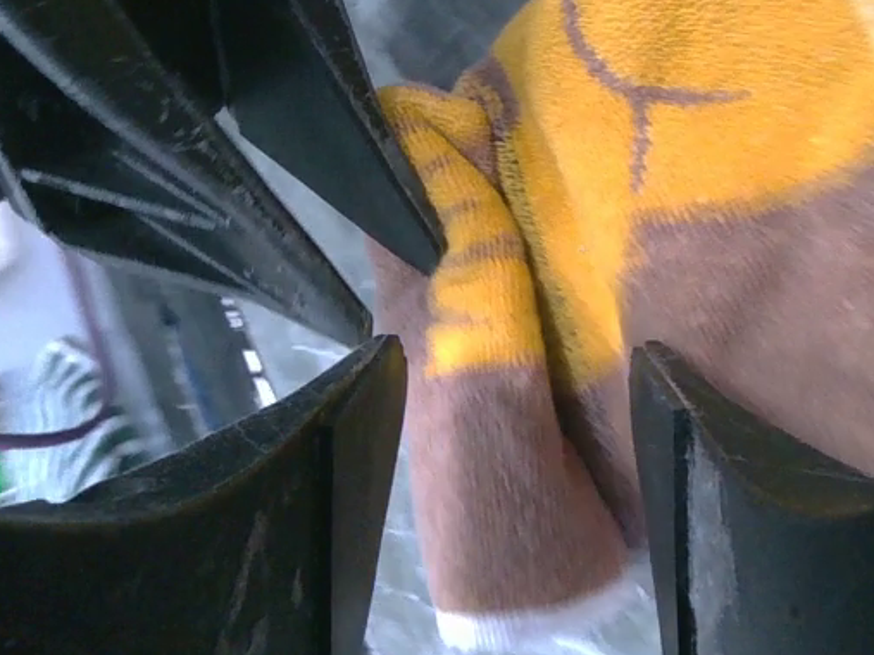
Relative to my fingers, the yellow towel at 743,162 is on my right.
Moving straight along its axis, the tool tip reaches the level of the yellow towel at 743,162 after 0.021 m.
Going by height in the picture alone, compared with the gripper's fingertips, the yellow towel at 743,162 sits higher.
